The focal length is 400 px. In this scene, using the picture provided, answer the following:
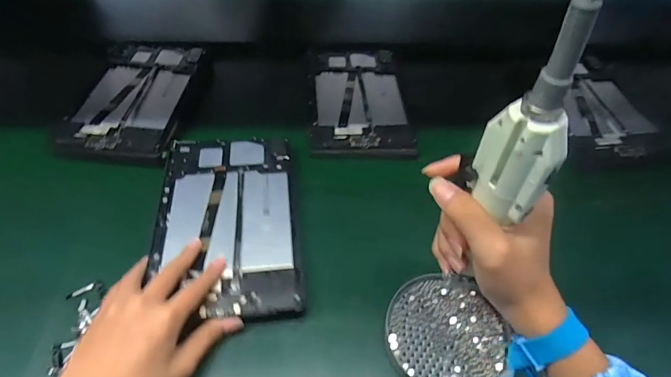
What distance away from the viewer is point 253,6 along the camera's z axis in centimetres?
116.8

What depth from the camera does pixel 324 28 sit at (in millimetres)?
1192

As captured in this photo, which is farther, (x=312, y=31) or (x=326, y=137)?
(x=312, y=31)

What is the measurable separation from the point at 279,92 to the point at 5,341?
56.5 centimetres

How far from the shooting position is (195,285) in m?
0.362

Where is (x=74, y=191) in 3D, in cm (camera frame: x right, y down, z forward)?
(-45.0, 0.6, 69.0)

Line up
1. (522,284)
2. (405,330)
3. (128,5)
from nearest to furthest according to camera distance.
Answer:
(522,284) → (405,330) → (128,5)

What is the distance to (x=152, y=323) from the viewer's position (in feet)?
1.062

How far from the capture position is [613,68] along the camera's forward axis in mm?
1248

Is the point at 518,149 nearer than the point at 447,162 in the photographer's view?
Yes

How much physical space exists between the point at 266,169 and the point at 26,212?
0.430 meters

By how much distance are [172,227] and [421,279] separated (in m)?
0.273

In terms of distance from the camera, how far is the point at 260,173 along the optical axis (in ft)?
1.604

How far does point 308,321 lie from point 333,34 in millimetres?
980

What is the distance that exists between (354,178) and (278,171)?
0.377ft

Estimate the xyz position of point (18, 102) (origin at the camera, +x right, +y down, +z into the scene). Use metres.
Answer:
(-0.819, -0.221, 1.031)

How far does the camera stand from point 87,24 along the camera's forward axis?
109.0 centimetres

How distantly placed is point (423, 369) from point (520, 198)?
20.2 cm

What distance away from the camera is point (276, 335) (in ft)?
1.312

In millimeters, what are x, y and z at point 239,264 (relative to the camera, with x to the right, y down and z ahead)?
(-97, 77, 403)

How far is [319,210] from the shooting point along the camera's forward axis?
542 millimetres

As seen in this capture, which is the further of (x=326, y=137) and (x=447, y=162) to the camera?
(x=326, y=137)

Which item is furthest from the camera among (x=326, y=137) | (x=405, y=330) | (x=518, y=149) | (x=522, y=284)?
(x=326, y=137)
